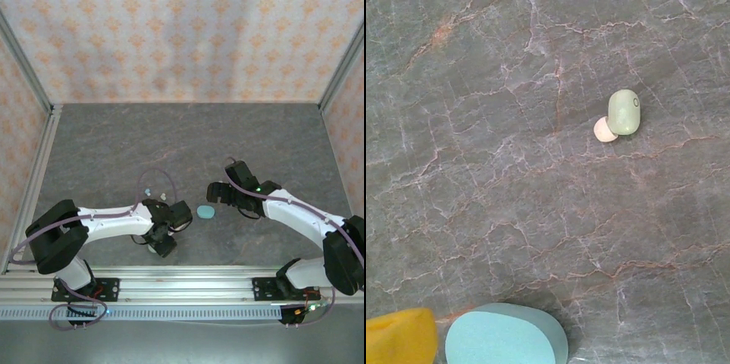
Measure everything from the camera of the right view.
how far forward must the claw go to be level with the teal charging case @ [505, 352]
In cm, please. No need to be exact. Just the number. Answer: 4
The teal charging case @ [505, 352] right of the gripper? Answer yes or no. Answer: no
